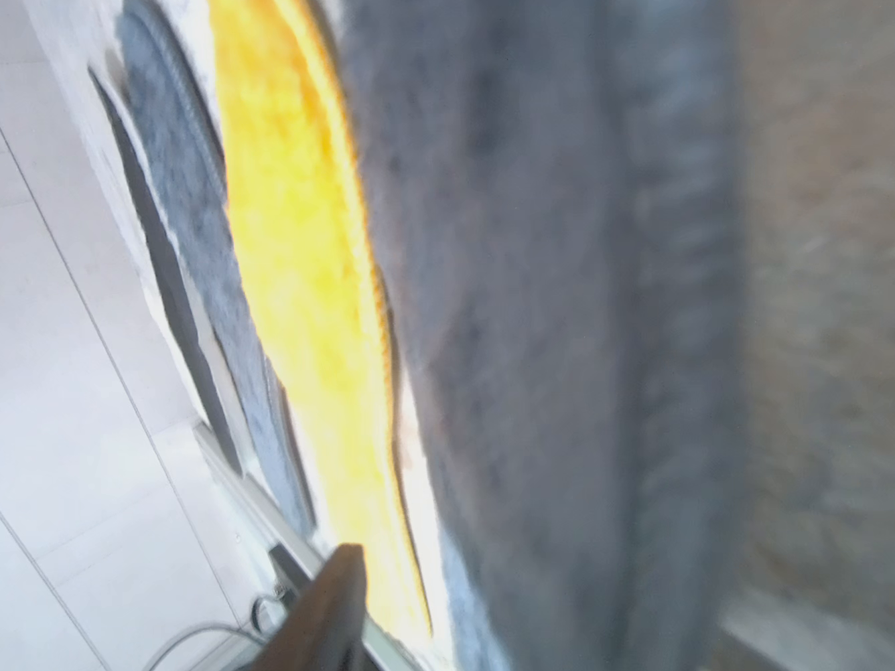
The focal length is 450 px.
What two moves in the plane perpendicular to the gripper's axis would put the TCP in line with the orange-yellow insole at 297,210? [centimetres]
4.5 left and 5.6 up
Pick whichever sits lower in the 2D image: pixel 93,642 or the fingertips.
pixel 93,642
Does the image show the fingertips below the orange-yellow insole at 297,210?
yes
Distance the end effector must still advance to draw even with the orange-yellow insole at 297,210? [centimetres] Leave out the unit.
5.1
